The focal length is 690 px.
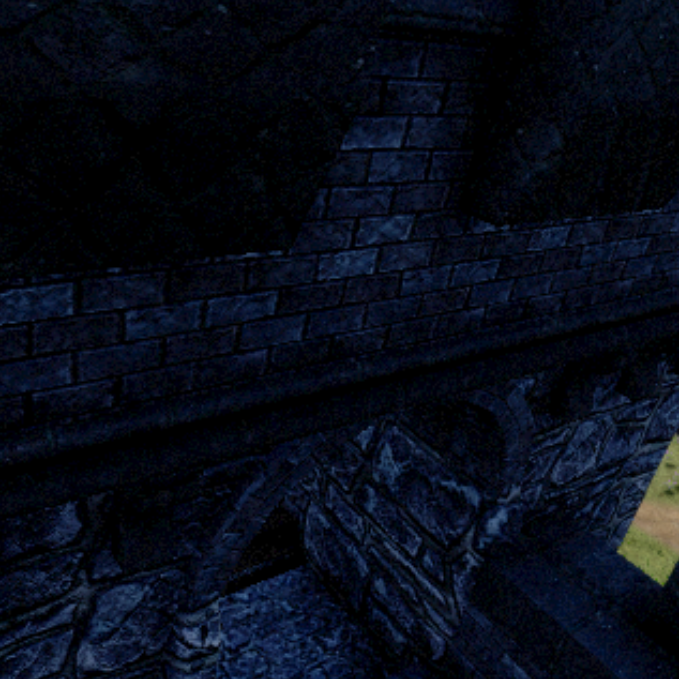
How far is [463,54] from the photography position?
3063 millimetres

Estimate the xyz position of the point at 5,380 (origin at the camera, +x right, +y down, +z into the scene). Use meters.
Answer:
(-1.24, 0.15, 2.37)

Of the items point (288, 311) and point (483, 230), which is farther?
point (483, 230)

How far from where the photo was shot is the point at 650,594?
6.74 m

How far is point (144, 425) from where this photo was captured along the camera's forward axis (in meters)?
2.82

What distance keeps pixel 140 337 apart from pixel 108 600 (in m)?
2.15

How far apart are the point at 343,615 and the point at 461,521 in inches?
99.7

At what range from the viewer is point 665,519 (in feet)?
115

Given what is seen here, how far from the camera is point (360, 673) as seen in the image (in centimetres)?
778

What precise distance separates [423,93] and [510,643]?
5.33 meters

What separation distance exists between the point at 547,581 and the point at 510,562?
1.05ft

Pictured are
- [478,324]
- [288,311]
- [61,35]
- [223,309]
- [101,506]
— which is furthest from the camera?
[478,324]

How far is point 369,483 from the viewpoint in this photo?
25.3ft

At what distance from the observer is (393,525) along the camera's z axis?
24.7 feet

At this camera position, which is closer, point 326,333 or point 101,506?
point 326,333

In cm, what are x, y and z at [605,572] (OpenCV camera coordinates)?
(233, 211, 686)

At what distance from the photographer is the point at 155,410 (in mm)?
2852

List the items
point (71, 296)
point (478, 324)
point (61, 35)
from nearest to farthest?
1. point (61, 35)
2. point (71, 296)
3. point (478, 324)

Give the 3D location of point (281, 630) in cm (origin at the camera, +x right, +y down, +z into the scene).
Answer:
(-72, 333, 800)

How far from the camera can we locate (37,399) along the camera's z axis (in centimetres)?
249

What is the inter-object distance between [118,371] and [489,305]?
2.26 m

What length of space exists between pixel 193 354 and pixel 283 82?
133 cm

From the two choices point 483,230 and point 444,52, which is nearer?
point 444,52
